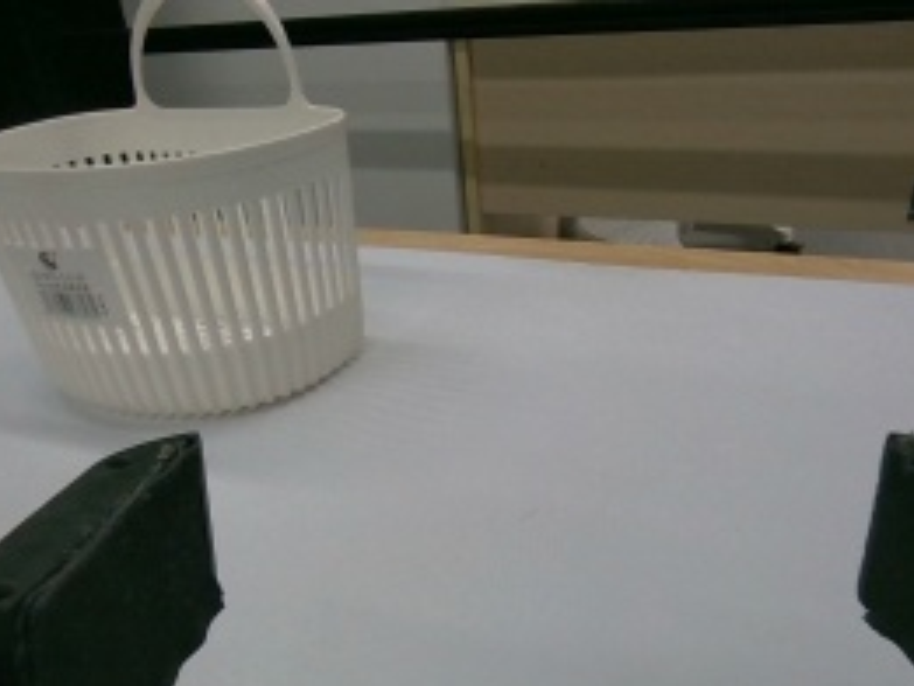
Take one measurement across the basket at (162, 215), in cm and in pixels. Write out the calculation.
Physical size ≈ 14.2 cm
Opposite edges: (12, 294), (345, 138)
Size in the image = sqrt((345 - 12)^2 + (294 - 138)^2) = 368 px
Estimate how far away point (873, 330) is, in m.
0.333
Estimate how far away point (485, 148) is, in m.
1.492
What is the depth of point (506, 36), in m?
1.093
